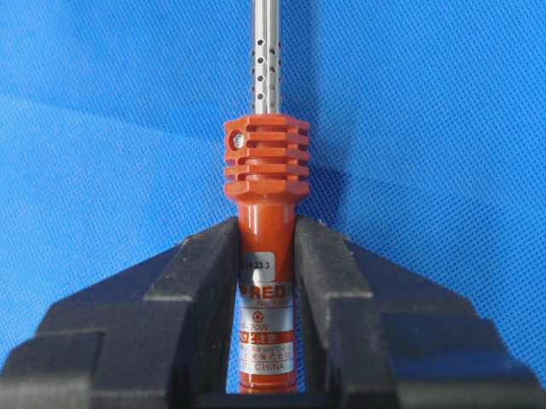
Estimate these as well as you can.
[request] Please report the distance between the lens and point 275,252. In metres, please. Answer in a sentence.
[reply] It's about 0.154 m away.
[request] Let me know how far beyond point 185,276 point 40,39 sits along the viewing direction. In metres, please. Tell me briefly.
[reply] 0.084 m more distance.
[request] In this picture, how far from the camera is point 415,43? In metres, please. Tell me briefly.
[reply] Depth: 0.159 m.
[request] Which is farther away in this picture, point 375,361 or point 539,215? Answer in a sentence.
[reply] Point 539,215 is deeper.
[request] Find the depth of point 49,181. In metres, please. Answer in a sentence.
[reply] I'd estimate 0.181 m.
[request] From point 539,215, how far is point 40,39? In metres, please. Tell me briefly.
[reply] roughly 0.164 m
[request] How far is point 375,361 located from point 185,276? In metres, please. Answer in a sentence.
[reply] They're about 0.041 m apart.
[request] Work out how far point 415,43 is from point 275,252. In metres, please. Tell me briefly.
[reply] About 0.072 m.
